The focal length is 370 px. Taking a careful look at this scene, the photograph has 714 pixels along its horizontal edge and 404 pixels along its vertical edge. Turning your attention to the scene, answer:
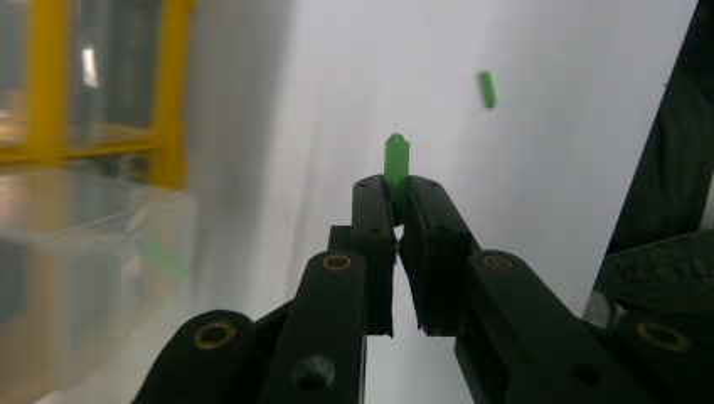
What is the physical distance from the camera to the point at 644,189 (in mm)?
358

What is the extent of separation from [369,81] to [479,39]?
0.272 feet

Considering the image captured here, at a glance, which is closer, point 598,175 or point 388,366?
point 598,175

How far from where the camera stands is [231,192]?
302 mm

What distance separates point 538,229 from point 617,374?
25.9 cm

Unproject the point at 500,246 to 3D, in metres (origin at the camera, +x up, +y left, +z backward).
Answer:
(-0.035, -0.114, -0.290)

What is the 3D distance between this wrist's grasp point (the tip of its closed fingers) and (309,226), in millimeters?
197

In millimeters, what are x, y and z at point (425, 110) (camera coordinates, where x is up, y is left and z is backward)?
(69, -51, -273)

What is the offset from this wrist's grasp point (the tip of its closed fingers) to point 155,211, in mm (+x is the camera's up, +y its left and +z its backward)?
(-2, 97, -46)

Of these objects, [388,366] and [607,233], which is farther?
[388,366]

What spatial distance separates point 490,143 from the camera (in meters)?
0.274

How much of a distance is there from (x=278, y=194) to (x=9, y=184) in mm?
165

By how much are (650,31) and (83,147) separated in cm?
36.4

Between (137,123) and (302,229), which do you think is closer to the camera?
(137,123)

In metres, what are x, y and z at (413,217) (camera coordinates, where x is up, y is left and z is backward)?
(-0.004, -0.015, -0.099)

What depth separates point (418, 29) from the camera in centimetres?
26.2

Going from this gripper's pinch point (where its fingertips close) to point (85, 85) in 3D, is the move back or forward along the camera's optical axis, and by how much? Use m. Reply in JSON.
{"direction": "forward", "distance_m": 0.078}

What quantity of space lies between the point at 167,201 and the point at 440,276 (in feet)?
0.437

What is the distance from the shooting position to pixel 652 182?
356mm

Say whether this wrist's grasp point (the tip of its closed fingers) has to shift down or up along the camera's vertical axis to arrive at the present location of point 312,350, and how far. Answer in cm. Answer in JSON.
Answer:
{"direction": "down", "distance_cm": 1.9}

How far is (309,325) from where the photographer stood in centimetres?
5.7

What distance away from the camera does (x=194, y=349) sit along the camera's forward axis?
55 millimetres

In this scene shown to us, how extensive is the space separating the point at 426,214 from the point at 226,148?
24.2 cm

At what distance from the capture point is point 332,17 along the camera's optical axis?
266mm

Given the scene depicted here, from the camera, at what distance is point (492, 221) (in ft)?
0.937
